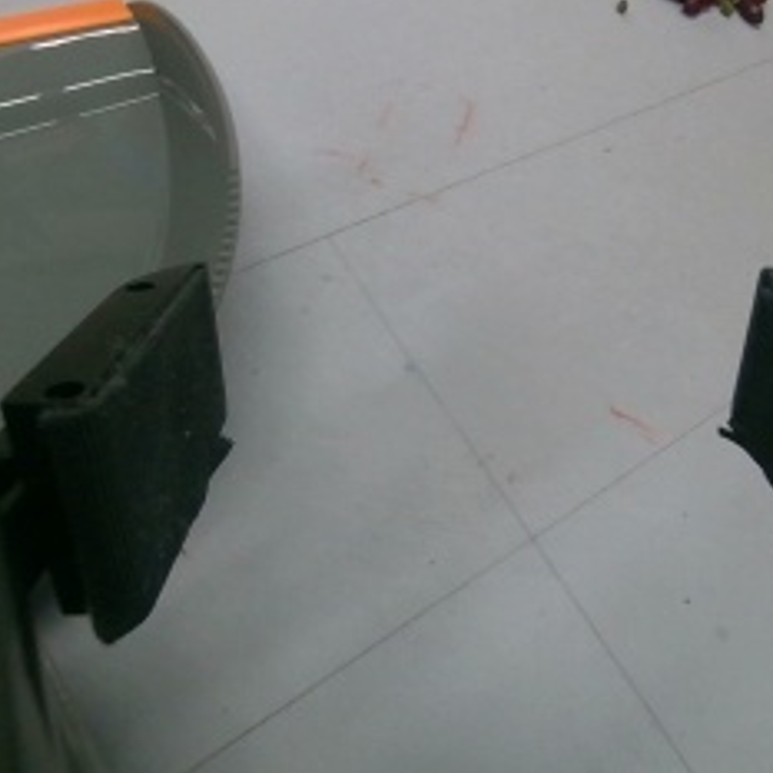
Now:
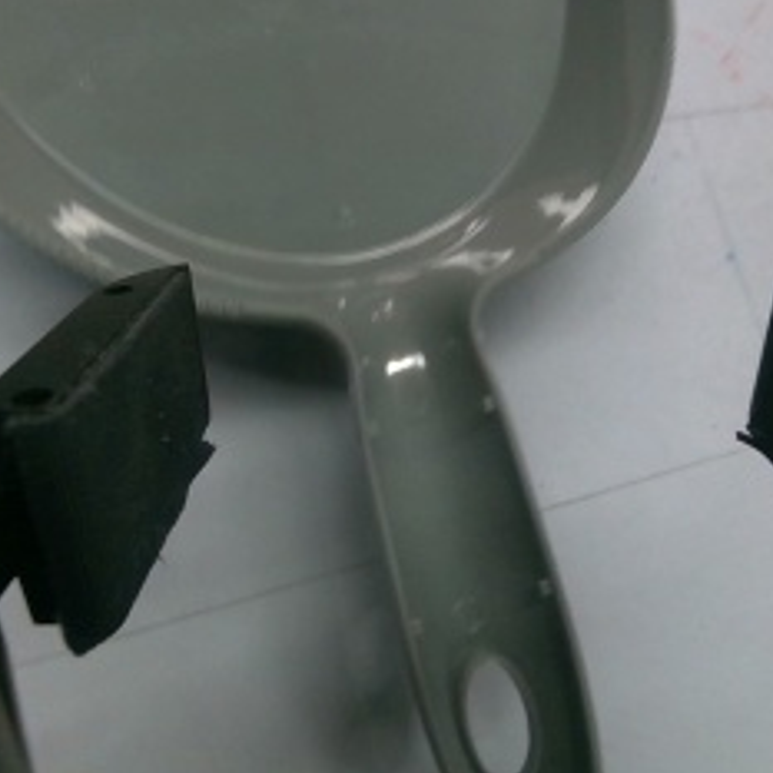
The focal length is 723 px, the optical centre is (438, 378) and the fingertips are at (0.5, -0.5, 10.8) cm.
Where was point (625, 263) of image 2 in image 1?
[287, 411]
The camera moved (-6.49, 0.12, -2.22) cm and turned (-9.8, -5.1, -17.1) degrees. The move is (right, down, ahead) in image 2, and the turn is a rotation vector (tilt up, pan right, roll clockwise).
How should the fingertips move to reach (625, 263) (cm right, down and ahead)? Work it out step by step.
Match in image 1: (287, 411)
Lens distortion: small
Corrected for the turn = (287, 411) rotated by (9.8, 5.1, 17.1) degrees = (366, 253)
Shift in x = 366 - 625 = -259 px
Pixels from centre = 366 - 438 = -72 px
Depth = (focal length × move right - pixels from centre × move ahead) / shift = (723 × (-6.49) - (-72) × (-2.22)) / (-259) = (-4692.27 - 159.84) / (-259) = -4852.11 / (-259) = 18.7 cm
Right of the camera = (x - centre x) × depth / focal length = (625 - 438) × 18.7 / 723 = 4.8 cm
Down from the camera = (y - centre y) × depth / focal length = (263 - 378) × 18.7 / 723 = -3.0 cm
Offset = (right, down, depth) - fingertips = (4.8, -3.0, 18.7) - (0.5, -0.5, 10.8) = (4.3, -2.5, 7.9) cm
If I closed now, would that point be between the fingertips? no
